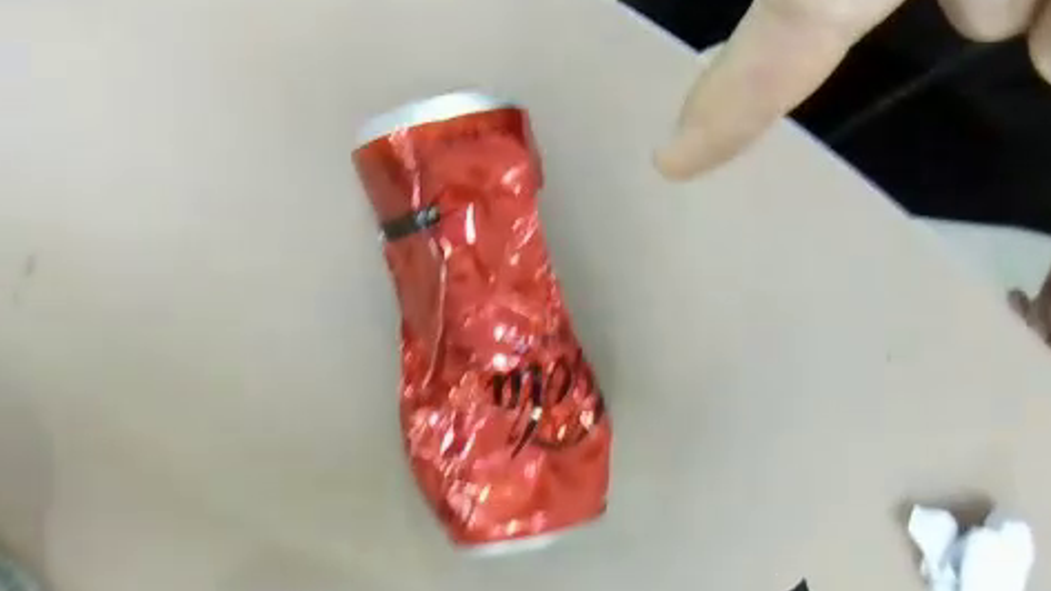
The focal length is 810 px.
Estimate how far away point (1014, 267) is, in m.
1.18
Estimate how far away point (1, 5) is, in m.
0.22
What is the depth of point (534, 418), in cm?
22.1
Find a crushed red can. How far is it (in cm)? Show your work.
Pixel: (505, 425)
Endpoints: (419, 103), (537, 543)
Apparent size = √((537 − 419)² + (543 − 103)²) = 456 px
True size ≈ 12.3 cm
Depth = focal length × true size / apparent size = 810 × 12.3 / 456 = 21.8 cm
